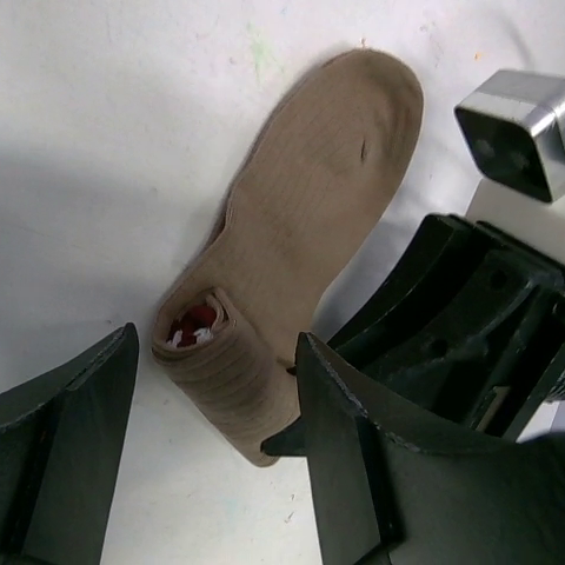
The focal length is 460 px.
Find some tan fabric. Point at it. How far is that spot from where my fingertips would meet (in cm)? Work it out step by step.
Where the fingertips would meet: at (216, 340), depth ≈ 14.9 cm
Tan fabric: at (319, 179), depth ≈ 20.5 cm
Ahead = object depth − fingertip depth = 20.5 − 14.9 = 5.6 cm
Right of the fingertips ≈ 4.4 cm
Down from the fingertips ≈ -6.5 cm
Distance = √(ahead² + right² + down²) = √(5.6² + 4.4² + (-6.5)²) = 9.6 cm
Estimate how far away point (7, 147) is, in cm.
12.9
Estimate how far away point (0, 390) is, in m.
0.145
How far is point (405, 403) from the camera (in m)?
0.089
